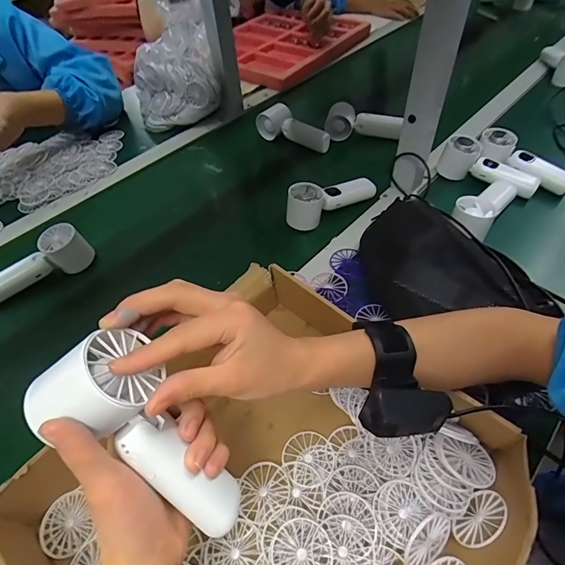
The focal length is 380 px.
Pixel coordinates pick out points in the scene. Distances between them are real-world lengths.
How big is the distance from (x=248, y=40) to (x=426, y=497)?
117.2 cm

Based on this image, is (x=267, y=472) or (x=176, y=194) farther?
(x=176, y=194)

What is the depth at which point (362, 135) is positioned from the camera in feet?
2.46

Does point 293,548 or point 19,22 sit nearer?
point 293,548

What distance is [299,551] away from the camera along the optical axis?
0.31 meters

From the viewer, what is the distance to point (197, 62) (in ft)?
2.46

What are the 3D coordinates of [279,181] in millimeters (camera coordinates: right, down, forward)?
(-8, -246, 917)

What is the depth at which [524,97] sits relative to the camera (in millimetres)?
808

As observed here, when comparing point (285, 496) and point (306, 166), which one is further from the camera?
point (306, 166)

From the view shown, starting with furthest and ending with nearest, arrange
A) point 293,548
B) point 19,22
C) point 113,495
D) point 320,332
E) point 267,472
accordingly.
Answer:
1. point 19,22
2. point 320,332
3. point 267,472
4. point 293,548
5. point 113,495

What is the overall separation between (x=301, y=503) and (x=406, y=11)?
4.704 feet

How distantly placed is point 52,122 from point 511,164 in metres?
0.84

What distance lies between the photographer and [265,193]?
94.3cm

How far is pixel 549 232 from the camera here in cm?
59.5

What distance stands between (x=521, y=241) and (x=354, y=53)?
0.91m

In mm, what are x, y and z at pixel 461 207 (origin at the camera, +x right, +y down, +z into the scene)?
(249, -105, 526)

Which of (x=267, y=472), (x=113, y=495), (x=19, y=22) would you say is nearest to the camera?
(x=113, y=495)

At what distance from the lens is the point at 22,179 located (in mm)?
710

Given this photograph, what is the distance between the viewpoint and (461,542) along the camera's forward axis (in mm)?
309

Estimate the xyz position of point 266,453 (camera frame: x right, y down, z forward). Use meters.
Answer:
(-0.016, 0.173, 0.384)

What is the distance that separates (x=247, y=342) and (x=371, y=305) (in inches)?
10.90

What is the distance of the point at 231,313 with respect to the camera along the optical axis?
23.7 centimetres

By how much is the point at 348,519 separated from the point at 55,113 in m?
0.83
